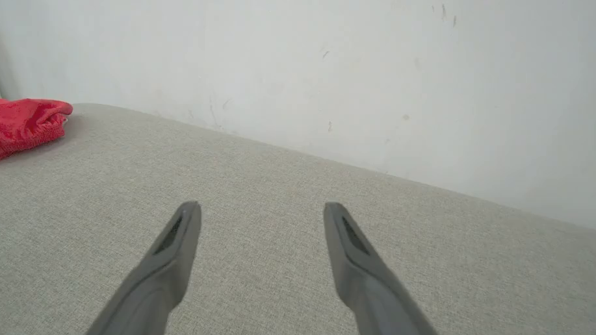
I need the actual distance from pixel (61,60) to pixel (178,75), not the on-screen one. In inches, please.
About 15.4 inches
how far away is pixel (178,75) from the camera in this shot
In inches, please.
About 26.7 inches
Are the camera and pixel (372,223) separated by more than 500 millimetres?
No
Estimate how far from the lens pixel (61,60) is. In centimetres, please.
About 78.4 centimetres
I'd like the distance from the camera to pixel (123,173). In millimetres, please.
About 368 millimetres
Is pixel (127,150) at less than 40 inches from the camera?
Yes
